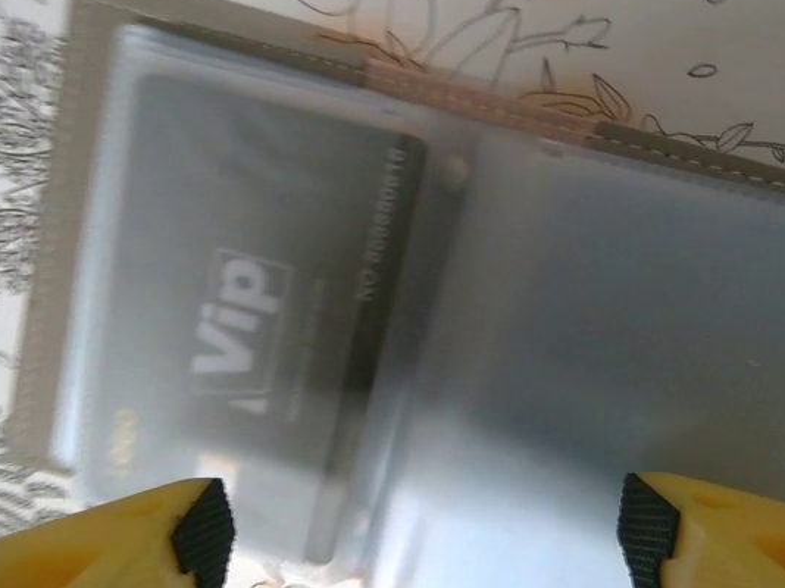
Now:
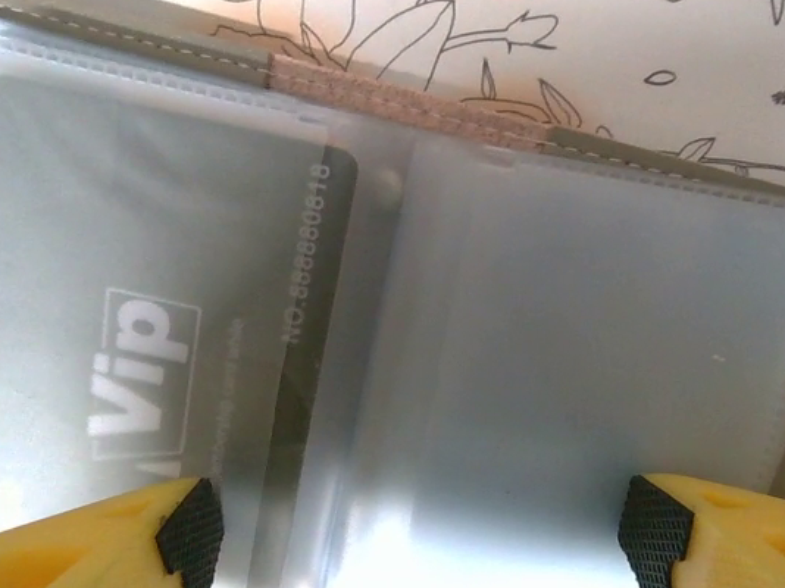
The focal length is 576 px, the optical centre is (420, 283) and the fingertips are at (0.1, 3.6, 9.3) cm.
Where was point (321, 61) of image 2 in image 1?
[404, 63]
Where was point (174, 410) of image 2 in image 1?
[263, 354]
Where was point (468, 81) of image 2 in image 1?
[530, 78]
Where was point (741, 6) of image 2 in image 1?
[778, 4]
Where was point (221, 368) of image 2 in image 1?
[304, 320]
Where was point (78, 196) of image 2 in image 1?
[200, 172]
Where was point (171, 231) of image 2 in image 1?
[272, 203]
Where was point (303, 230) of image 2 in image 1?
[380, 204]
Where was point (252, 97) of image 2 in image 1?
[344, 93]
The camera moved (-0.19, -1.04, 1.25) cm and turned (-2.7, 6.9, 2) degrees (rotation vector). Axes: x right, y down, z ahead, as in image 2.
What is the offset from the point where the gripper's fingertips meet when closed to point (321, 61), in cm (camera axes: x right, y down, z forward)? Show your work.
Match in image 1: (404, 63)
Lens distortion: small
Without the rotation = (404, 63) rotated by (2.7, -6.9, -2) degrees = (325, 30)
Parallax in y = 30 - 61 = -31 px
Pixels from centre = 30 - 283 = -253 px
Depth = (focal length * move down - pixels from centre * move ahead) / parallax = (576 * (-1.04) - (-253) * 1.25) / (-31) = (-599.04 - (-316.25)) / (-31) = -282.79 / (-31) = 9.1 cm
Right of the camera = (x - centre x) * depth / focal length = (321 - 420) * 9.1 / 576 = -1.6 cm
Down from the camera = (y - centre y) * depth / focal length = (61 - 283) * 9.1 / 576 = -3.5 cm
Offset = (right, down, depth) - fingertips = (-1.6, -3.5, 9.1) - (0.1, 3.6, 9.3) = (-1.7, -7.1, -0.2) cm
Between the fingers? no
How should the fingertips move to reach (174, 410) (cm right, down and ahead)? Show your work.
Match in image 1: (263, 354)
Lens distortion: small
Without the rotation = (263, 354) rotated by (2.7, -6.9, -2) degrees = (189, 336)
Parallax in y = 336 - 410 = -74 px
Pixels from centre = 336 - 283 = 53 px
Depth = (focal length * move down - pixels from centre * move ahead) / parallax = (576 * (-1.04) - 53 * 1.25) / (-74) = (-599.04 - 66.25) / (-74) = -665.29 / (-74) = 9.0 cm
Right of the camera = (x - centre x) * depth / focal length = (174 - 420) * 9.0 / 576 = -3.8 cm
Down from the camera = (y - centre y) * depth / focal length = (410 - 283) * 9.0 / 576 = 2.0 cm
Offset = (right, down, depth) - fingertips = (-3.8, 2.0, 9.0) - (0.1, 3.6, 9.3) = (-3.9, -1.6, -0.3) cm
Between the fingers? maybe
